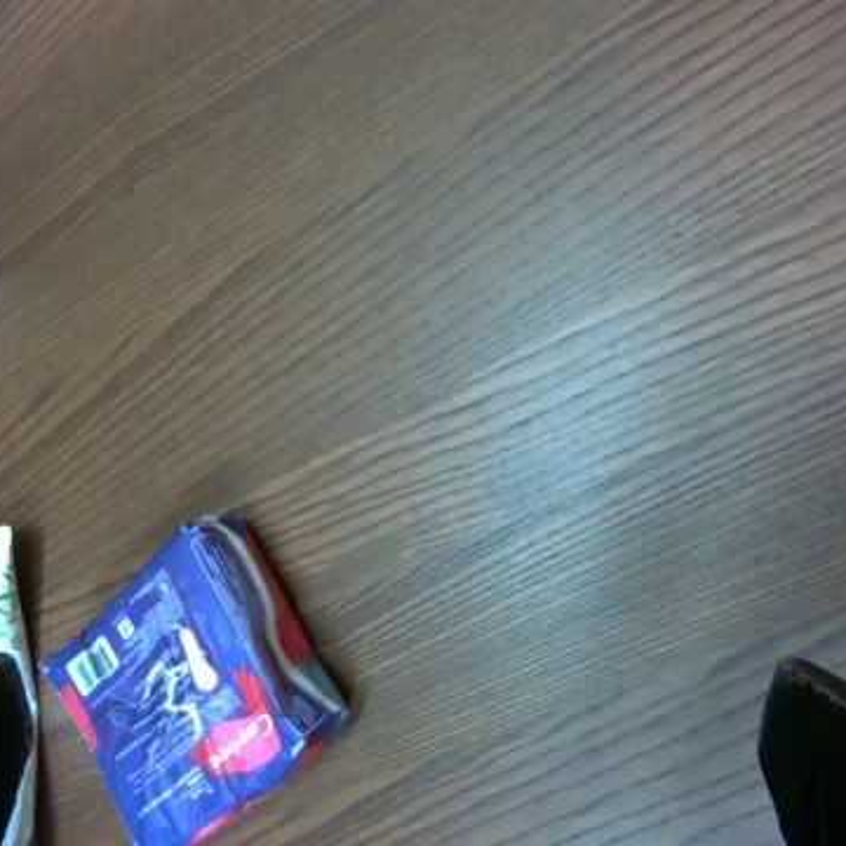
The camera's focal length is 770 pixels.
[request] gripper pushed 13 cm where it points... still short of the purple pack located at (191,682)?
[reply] Yes.
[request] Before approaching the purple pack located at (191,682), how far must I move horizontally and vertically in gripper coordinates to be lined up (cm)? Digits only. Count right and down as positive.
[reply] -9.6, 19.2
